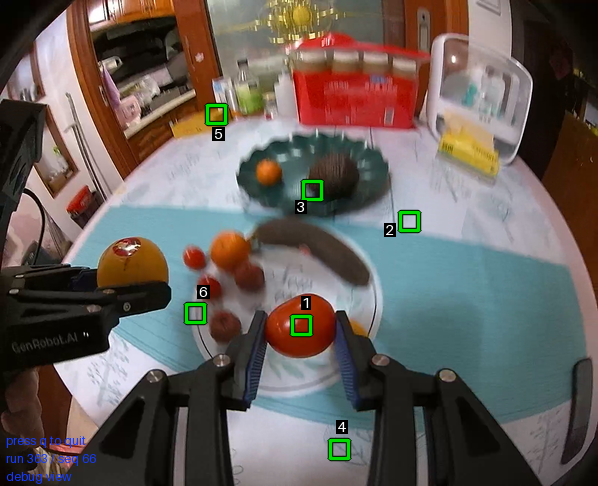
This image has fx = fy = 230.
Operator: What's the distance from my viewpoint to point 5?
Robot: ~54.8 cm.
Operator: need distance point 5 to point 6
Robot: ~59.3 cm.
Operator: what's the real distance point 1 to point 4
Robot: ~13.3 cm.
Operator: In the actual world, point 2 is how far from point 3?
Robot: ~13.9 cm.
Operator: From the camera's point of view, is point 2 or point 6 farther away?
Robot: Point 2.
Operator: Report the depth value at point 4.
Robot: ~13.8 cm.
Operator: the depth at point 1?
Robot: ~10.6 cm.
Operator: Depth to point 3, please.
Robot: ~29.7 cm.
